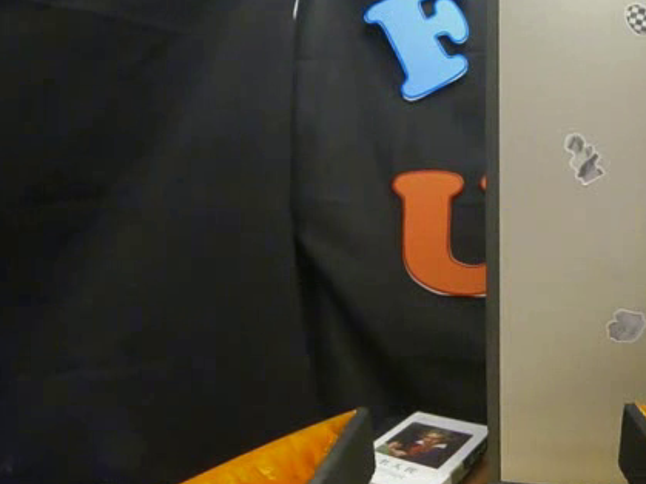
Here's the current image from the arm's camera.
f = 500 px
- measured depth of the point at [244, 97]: 100.2 centimetres
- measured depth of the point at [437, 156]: 104.1 centimetres
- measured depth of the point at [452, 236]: 104.5 centimetres
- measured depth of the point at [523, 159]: 51.0 centimetres
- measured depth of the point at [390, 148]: 108.3 centimetres
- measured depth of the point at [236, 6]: 94.8 centimetres
